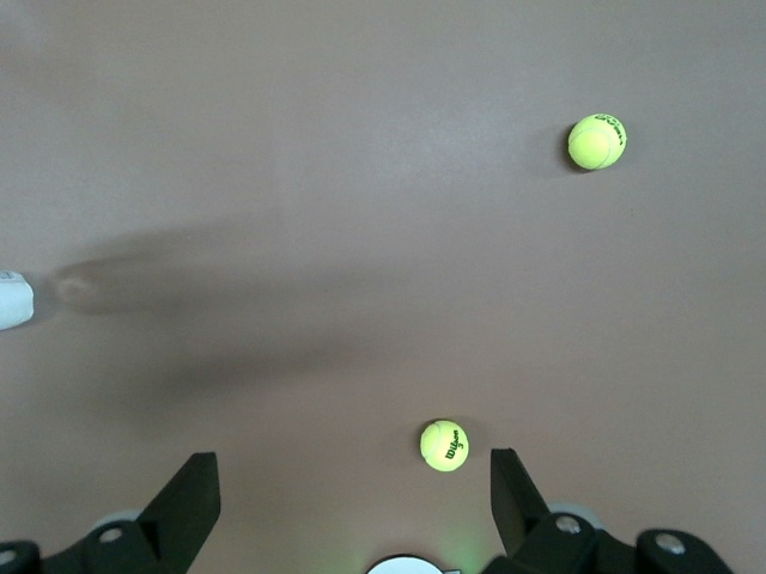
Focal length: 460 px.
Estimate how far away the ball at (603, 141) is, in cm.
54.9
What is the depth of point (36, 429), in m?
0.686
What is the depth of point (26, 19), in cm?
57.6
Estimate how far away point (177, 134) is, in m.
0.605
